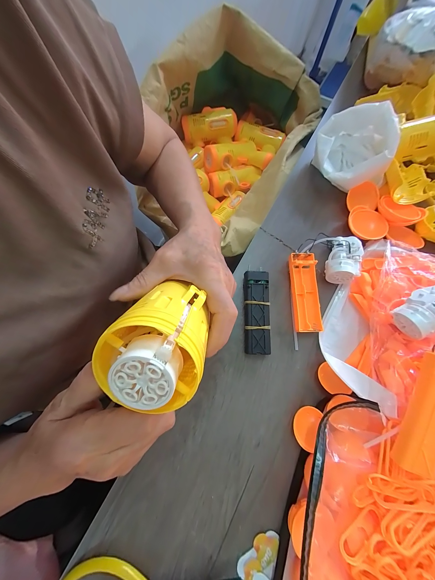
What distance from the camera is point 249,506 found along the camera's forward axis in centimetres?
22.3

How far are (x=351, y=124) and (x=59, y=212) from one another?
435 millimetres

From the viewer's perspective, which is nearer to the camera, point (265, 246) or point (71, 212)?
point (71, 212)

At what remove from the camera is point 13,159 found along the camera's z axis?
126 mm

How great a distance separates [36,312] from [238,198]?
0.461m

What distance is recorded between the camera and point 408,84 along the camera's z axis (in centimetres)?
36.1

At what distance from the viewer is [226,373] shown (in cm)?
26.0

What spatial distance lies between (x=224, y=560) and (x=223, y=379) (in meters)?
0.175

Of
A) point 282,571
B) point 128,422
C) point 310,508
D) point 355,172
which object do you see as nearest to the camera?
point 128,422

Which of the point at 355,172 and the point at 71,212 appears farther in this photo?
the point at 355,172

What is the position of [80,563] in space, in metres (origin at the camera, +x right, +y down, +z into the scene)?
(-0.138, 0.276, 0.201)

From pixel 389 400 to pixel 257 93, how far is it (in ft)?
2.194

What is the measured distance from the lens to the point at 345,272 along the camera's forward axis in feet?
0.867

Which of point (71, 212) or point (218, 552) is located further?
point (218, 552)

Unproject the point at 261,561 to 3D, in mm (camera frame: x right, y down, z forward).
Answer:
(46, 282, 208)

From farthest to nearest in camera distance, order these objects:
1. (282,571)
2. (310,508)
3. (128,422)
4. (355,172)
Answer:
1. (355,172)
2. (282,571)
3. (310,508)
4. (128,422)

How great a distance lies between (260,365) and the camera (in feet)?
0.863

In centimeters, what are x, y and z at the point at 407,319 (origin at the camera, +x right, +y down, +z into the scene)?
(20.9, 3.3, 22.0)

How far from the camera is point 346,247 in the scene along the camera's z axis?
0.282m

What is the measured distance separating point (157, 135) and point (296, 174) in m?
0.244

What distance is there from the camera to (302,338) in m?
0.273

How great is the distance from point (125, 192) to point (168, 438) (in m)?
0.282

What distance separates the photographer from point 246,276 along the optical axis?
273mm
